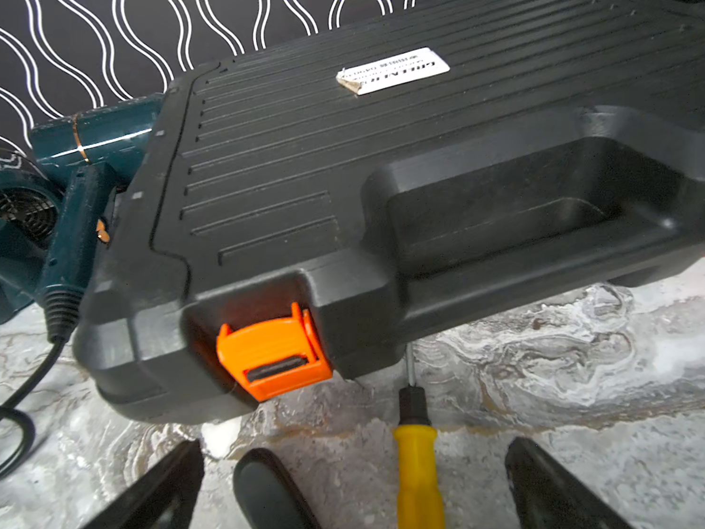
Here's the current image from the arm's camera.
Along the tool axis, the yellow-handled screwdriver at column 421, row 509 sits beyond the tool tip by 0.5 centimeters.
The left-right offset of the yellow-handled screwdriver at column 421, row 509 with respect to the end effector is 2.2 centimeters to the right.
